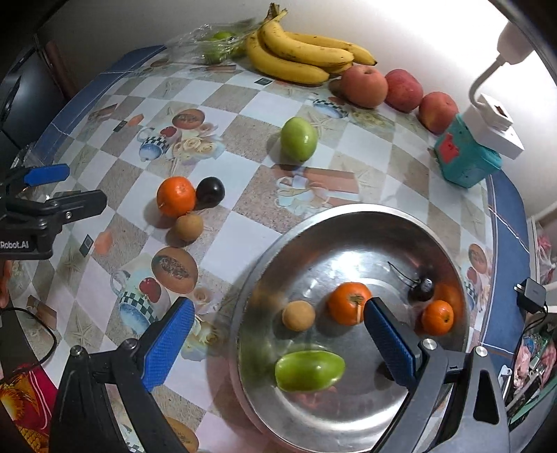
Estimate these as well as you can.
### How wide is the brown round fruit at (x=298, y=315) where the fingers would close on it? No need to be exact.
Probably around 3 cm.

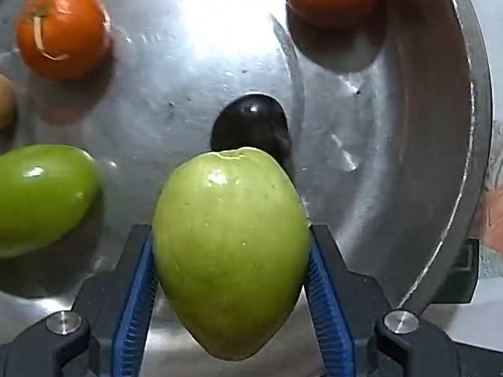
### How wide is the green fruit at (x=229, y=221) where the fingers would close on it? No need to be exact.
Probably around 4 cm.

